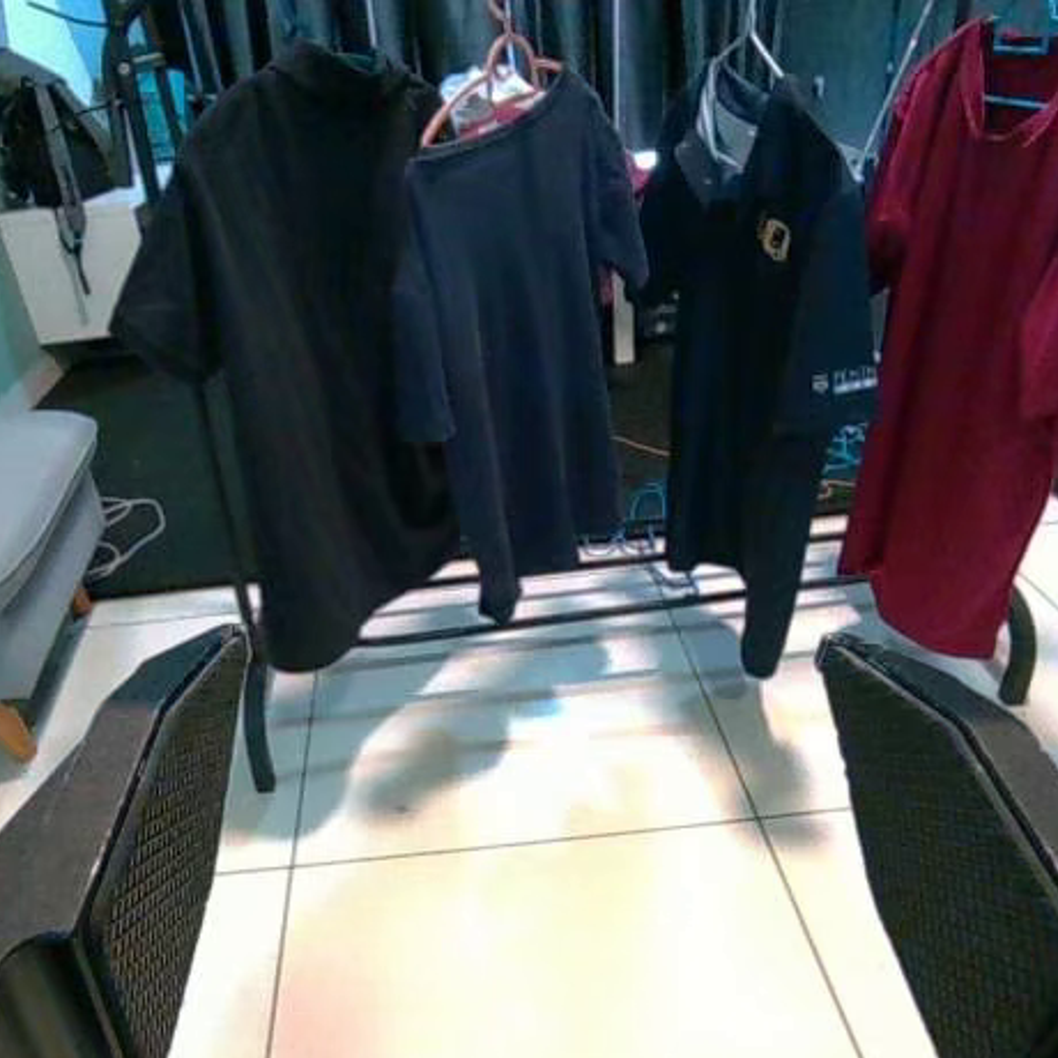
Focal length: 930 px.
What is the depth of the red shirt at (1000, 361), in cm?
92.7
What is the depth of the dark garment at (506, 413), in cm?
89.2
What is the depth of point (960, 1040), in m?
0.086
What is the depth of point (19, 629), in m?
1.072
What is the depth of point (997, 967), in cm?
7.8
